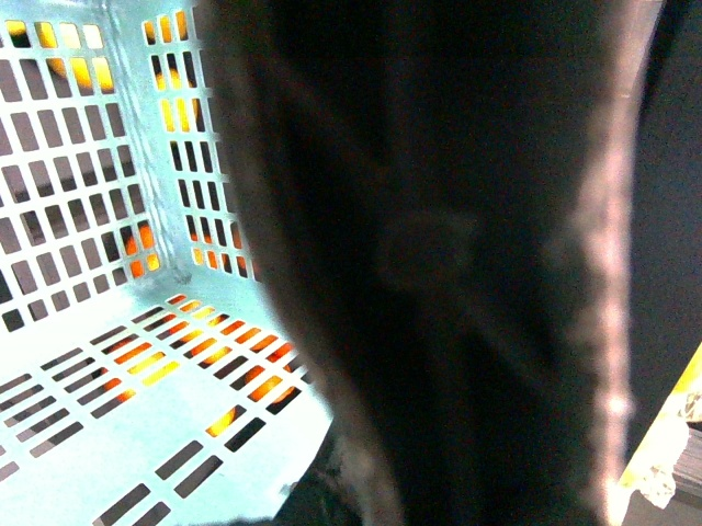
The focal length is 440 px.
i need the depth for the spot at pixel <29, 375>
Round it. Don't use digits. Answer: Twenty-seven centimetres
i need the depth for the spot at pixel <61, 48>
Round it. Don't use digits. Answer: Twenty-six centimetres
i need the depth for the slotted basket floor @ <100, 439>
Round it. Don't use digits. Answer: Twenty-two centimetres
i need the depth for the spot at pixel <212, 254>
Round it. Don't use digits. Answer: Thirty-three centimetres
i need the depth for the spot at pixel <187, 261>
Round it. Don't use digits. Answer: Thirty-two centimetres
